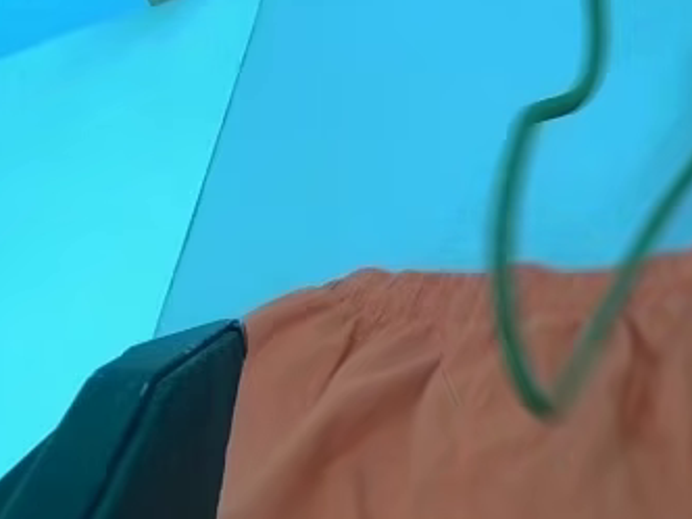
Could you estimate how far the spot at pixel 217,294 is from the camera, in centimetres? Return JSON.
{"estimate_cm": 46.4}
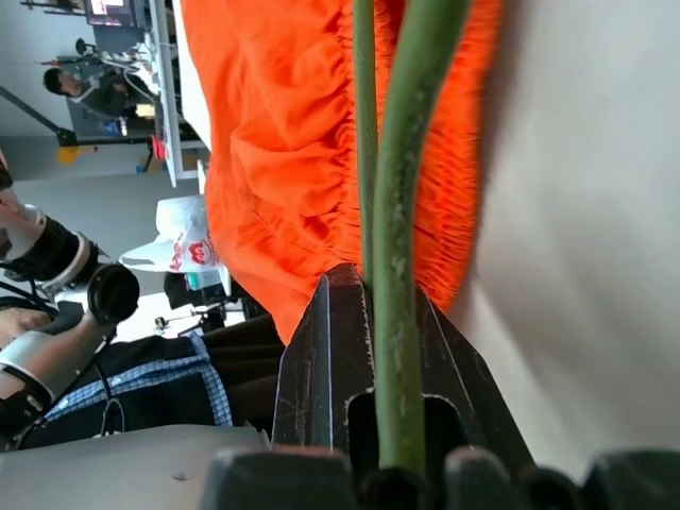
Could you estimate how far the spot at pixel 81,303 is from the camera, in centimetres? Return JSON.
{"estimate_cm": 44.6}
